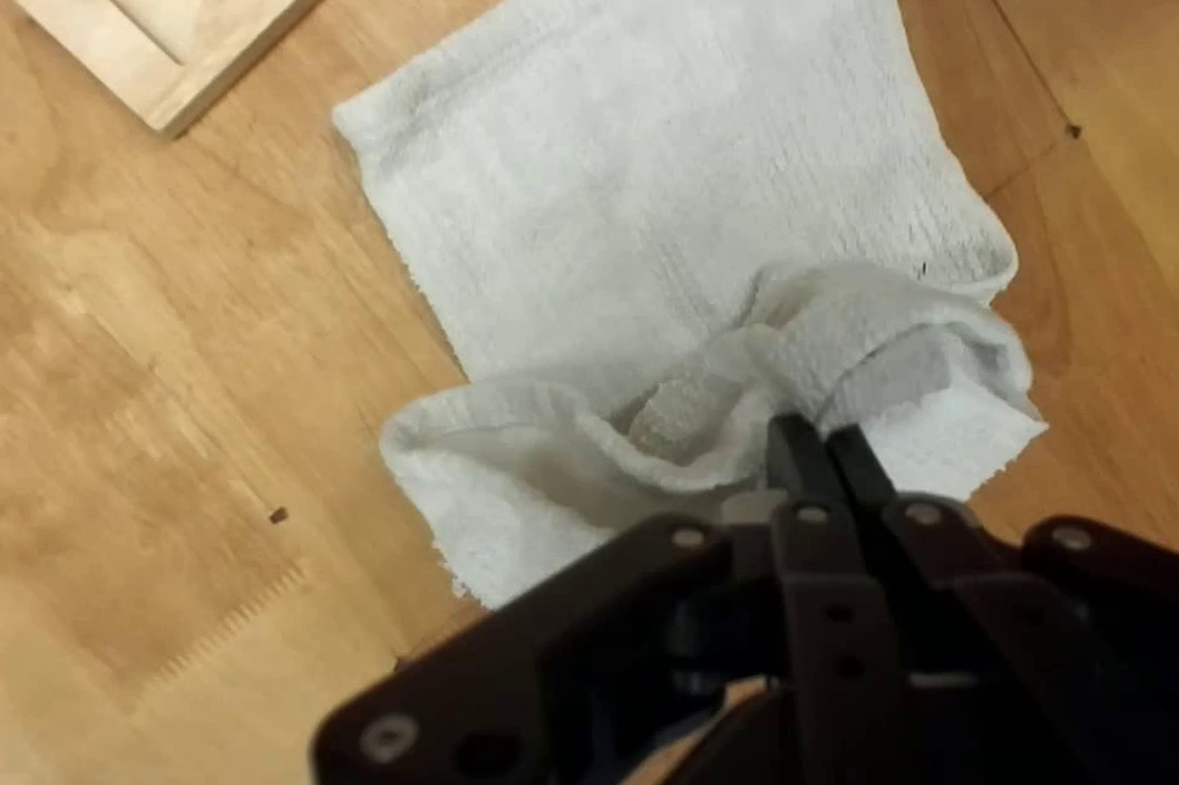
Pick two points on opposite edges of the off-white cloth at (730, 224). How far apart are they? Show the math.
Real size ~ 19.4 cm
Edge pixels: (425, 294), (962, 171)
Apparent size = sqrt((962 - 425)**2 + (294 - 171)**2) = 551 px
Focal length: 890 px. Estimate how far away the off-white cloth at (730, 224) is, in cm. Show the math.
Depth = focal length * real size / apparent size = 890 * 19.4 / 551 = 31.3 cm
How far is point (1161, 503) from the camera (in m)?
0.359
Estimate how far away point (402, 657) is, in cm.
30.7
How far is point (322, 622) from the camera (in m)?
0.301
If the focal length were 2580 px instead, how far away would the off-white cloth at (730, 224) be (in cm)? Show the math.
Depth = focal length * real size / apparent size = 2580 * 19.4 / 551 = 90.8 cm
